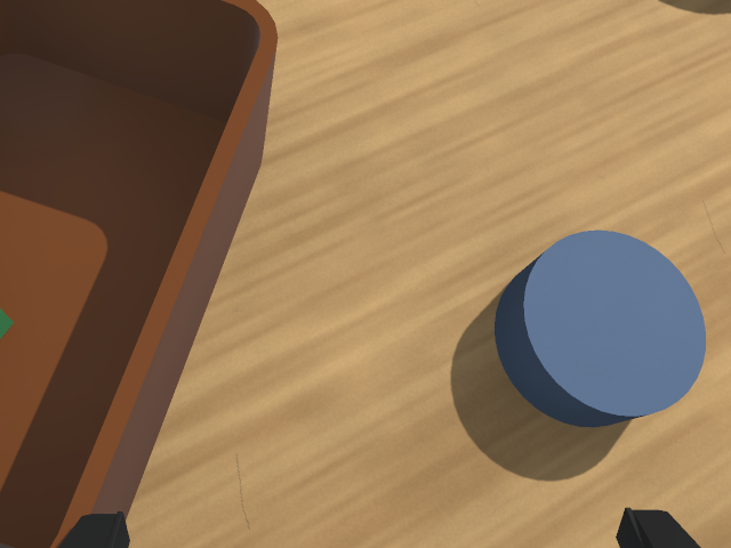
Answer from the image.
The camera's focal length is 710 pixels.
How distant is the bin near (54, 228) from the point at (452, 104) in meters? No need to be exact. 0.13 m
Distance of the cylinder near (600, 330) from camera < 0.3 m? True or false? True
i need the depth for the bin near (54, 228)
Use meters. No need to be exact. 0.19 m
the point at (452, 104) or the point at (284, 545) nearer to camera The point at (284, 545)
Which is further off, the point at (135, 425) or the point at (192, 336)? The point at (192, 336)
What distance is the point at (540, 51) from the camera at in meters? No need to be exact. 0.25 m
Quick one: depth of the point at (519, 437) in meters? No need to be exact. 0.20 m
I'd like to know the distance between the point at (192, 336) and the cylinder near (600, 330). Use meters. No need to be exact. 0.11 m
